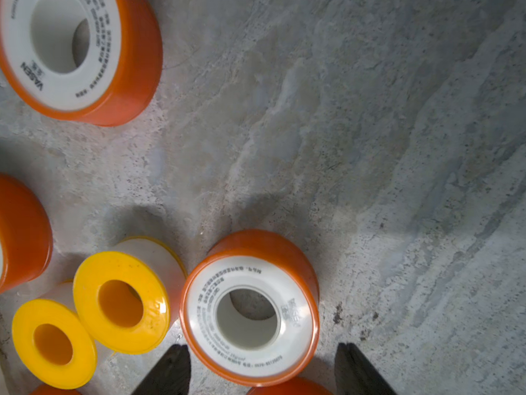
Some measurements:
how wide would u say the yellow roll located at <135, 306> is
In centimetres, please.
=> 5.7 cm.
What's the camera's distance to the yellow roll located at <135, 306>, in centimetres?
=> 15.3 cm.
